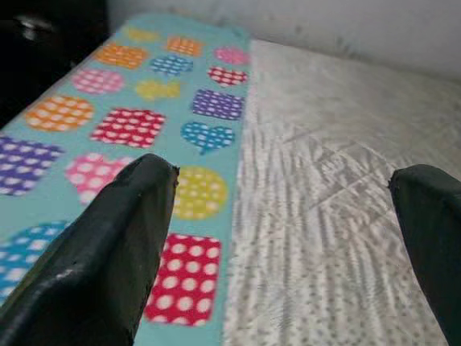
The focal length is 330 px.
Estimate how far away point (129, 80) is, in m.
0.869
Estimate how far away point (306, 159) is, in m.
0.755
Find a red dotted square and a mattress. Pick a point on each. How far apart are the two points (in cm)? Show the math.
Red dotted square: pixel (181, 298), depth ≈ 44.9 cm
Mattress: pixel (323, 282), depth ≈ 51.5 cm
Offset in the image plane ≈ 20.6 cm
Depth offset = 51.5 − 44.9 = 6.6 cm
Distance = √(offset in the image plane² + depth offset²) = √(20.6² + 6.6²) = 21.6 cm
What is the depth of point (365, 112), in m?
1.006
